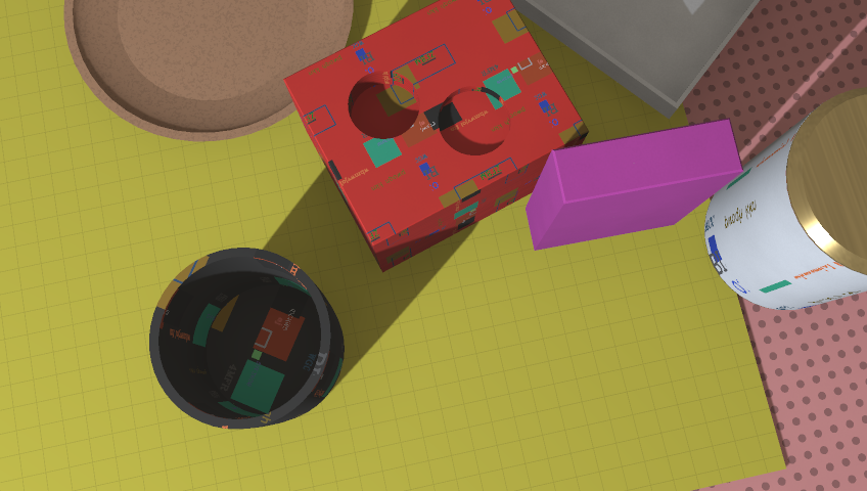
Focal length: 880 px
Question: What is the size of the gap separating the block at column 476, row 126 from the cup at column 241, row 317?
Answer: 0.03 m.

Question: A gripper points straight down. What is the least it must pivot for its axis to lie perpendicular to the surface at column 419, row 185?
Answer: 0 degrees.

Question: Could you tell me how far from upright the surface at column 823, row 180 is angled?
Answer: 90 degrees.

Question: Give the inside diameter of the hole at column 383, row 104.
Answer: 0.03 m.

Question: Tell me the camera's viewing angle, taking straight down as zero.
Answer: 11 degrees.

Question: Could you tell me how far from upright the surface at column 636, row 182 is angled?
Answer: 89 degrees.

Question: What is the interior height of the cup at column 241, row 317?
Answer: 0.07 m.

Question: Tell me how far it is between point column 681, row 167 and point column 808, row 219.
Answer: 0.05 m.

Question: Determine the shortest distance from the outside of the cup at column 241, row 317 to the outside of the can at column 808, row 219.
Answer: 0.18 m.

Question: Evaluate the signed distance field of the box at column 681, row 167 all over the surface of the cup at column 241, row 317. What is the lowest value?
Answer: 0.10 m.

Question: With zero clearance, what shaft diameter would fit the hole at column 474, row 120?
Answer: 0.03 m.

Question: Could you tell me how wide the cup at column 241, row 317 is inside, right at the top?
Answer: 0.06 m.

